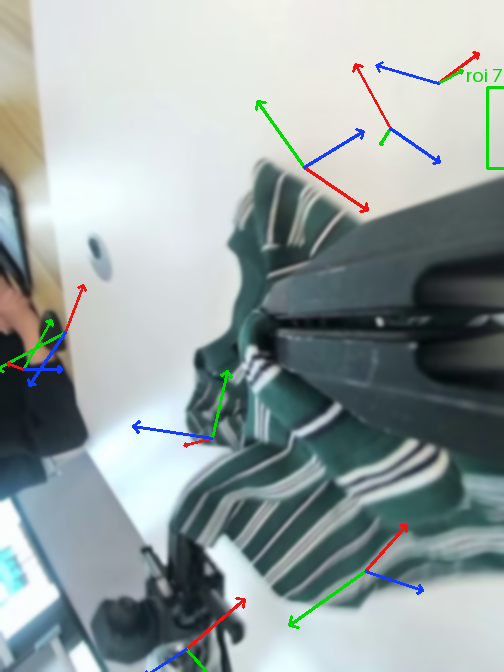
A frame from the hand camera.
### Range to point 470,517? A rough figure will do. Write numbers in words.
seventeen centimetres

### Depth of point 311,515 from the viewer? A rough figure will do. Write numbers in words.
twenty-five centimetres

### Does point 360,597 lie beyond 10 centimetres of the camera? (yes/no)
yes

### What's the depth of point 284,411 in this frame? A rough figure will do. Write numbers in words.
nine centimetres

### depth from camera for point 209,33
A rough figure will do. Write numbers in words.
nineteen centimetres

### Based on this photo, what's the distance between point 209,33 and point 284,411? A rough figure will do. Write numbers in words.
twenty-three centimetres

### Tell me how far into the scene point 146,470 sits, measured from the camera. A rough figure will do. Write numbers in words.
fifty-nine centimetres

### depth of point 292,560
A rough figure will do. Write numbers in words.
twenty-seven centimetres

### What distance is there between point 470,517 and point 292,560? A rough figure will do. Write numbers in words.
sixteen centimetres

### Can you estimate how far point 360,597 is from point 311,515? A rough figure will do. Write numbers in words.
eight centimetres

